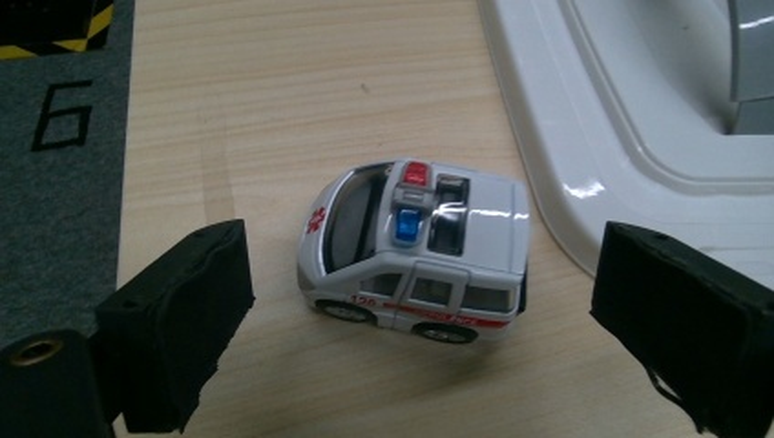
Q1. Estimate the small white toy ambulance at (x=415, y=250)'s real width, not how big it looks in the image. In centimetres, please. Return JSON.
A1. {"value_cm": 5.6}

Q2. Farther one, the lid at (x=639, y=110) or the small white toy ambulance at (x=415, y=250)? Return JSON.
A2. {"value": "lid"}

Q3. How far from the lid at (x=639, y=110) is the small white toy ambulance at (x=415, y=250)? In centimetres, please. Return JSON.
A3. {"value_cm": 11.9}

